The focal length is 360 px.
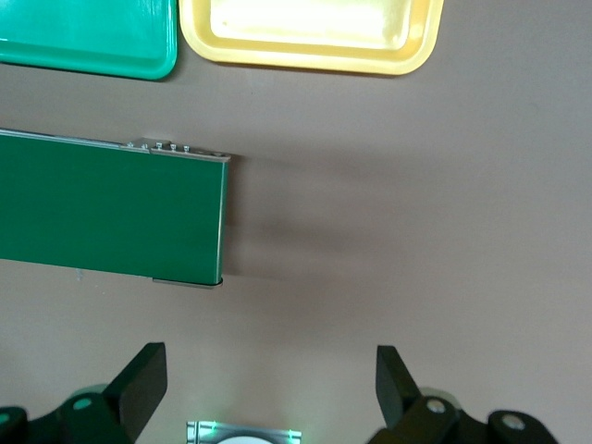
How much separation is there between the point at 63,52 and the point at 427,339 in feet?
1.974

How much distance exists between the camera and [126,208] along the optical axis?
39.5cm

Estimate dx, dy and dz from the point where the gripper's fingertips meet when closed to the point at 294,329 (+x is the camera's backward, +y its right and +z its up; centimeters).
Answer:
(-37.0, 0.5, -9.9)

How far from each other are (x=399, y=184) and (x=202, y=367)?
41.0cm

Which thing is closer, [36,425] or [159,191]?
[36,425]

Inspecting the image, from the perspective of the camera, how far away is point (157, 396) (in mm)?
142

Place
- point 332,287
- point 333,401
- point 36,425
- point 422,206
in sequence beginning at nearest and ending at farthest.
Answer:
point 36,425, point 422,206, point 332,287, point 333,401

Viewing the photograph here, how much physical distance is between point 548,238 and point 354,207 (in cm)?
26.4

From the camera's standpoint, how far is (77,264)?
420mm

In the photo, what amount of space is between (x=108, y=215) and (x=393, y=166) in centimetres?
33.9

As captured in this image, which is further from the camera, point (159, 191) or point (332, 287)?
point (332, 287)

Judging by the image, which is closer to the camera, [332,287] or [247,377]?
[332,287]

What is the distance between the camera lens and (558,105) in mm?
413

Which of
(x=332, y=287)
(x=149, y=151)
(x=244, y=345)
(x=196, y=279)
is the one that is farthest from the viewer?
(x=244, y=345)

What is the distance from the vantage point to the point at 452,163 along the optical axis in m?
0.440

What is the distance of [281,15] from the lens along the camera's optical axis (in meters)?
0.385

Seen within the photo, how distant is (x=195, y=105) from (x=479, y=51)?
12.94 inches

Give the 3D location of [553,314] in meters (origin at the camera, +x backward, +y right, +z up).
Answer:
(-0.515, 0.371, -0.133)

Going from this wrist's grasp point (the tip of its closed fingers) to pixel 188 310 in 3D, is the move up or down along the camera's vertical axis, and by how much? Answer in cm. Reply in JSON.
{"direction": "down", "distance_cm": 6.8}

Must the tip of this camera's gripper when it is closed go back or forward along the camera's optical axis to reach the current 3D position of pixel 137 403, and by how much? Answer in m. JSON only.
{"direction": "back", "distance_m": 0.041}

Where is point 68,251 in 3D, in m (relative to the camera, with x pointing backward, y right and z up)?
(-0.414, -0.268, -0.032)

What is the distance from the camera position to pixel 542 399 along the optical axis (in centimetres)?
57.3

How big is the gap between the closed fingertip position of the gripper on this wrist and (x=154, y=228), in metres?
0.289

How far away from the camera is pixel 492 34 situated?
388 millimetres

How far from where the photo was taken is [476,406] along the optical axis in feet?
1.910

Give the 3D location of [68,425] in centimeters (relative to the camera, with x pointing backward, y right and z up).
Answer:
(-9.6, -6.2, -5.5)

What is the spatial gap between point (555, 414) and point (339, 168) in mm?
551
